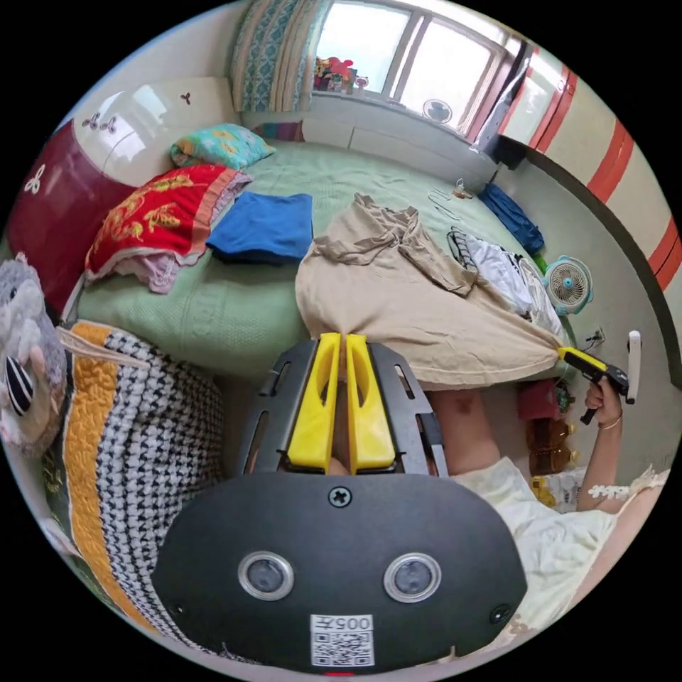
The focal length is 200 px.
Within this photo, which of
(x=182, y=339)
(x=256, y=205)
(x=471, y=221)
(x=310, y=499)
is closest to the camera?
(x=310, y=499)

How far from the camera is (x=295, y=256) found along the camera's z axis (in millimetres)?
451

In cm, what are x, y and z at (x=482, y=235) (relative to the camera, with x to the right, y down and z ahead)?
(80.0, -63.6, 88.2)

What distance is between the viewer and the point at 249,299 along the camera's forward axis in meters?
0.429

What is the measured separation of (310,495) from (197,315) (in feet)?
1.542

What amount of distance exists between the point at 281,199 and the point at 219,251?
0.337m

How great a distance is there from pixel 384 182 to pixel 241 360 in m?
1.218

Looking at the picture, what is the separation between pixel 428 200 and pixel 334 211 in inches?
28.16

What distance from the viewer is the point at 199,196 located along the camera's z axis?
45.8 centimetres

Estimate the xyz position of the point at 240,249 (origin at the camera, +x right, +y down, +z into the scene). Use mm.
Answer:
(-248, -231, 411)

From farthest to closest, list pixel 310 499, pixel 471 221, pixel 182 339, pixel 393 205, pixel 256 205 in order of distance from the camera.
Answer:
pixel 471 221 → pixel 393 205 → pixel 256 205 → pixel 182 339 → pixel 310 499

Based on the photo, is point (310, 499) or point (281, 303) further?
point (281, 303)

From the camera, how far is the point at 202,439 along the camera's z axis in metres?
0.475

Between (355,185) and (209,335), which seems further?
(355,185)

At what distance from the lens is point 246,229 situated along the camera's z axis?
44.8cm

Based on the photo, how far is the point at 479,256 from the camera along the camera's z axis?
2.015ft

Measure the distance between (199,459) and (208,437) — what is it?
0.086 metres

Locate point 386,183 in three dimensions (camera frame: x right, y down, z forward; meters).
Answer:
(0.254, -0.948, 0.924)

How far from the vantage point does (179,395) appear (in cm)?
39.8

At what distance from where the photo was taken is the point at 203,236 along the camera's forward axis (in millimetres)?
455

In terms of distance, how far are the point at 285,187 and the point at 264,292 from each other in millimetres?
617

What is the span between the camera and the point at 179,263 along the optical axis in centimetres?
41.3
